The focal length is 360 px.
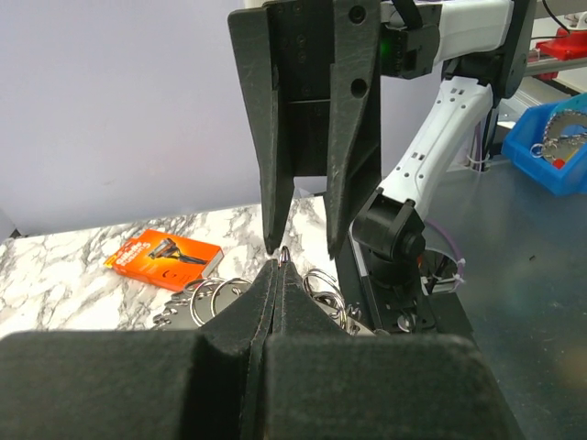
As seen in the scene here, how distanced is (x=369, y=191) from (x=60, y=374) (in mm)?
194

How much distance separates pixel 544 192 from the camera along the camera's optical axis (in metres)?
0.66

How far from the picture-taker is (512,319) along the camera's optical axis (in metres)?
0.47

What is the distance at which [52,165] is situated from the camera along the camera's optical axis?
733mm

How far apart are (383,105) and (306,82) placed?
0.57 m

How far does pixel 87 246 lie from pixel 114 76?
337 millimetres

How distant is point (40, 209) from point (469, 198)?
0.91 metres

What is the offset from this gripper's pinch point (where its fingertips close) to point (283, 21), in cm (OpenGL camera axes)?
(0.0, 12.1, -3.0)

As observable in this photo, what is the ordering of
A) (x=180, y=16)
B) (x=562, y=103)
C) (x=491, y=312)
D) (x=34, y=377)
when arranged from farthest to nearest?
(x=562, y=103), (x=180, y=16), (x=491, y=312), (x=34, y=377)

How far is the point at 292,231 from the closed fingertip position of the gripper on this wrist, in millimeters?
527

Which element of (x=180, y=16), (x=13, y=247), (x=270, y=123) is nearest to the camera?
(x=270, y=123)

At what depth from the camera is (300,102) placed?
20.2cm

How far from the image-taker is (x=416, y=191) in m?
0.45

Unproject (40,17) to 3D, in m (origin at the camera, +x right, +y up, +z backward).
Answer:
(-0.409, 0.331, -0.570)

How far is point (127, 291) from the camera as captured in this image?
61.5 centimetres

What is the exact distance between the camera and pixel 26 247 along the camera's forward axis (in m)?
0.75

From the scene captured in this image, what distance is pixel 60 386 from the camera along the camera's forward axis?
0.100 ft

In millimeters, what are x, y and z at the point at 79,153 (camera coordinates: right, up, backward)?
(-438, 143, -720)

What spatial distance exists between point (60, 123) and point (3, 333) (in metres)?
0.38

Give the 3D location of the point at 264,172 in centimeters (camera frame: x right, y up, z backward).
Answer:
(-1.5, 2.5, -17.6)

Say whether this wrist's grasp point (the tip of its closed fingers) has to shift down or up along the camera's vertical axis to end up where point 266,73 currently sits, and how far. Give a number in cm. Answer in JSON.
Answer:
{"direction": "up", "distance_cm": 9.4}

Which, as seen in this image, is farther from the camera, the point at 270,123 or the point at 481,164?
the point at 481,164

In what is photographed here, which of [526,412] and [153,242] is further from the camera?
[153,242]

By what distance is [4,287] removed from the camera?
66.4 cm

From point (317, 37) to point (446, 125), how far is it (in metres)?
0.33

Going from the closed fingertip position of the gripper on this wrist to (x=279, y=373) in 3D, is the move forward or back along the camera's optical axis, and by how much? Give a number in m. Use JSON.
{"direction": "back", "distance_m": 0.117}

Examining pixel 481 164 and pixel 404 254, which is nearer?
pixel 404 254
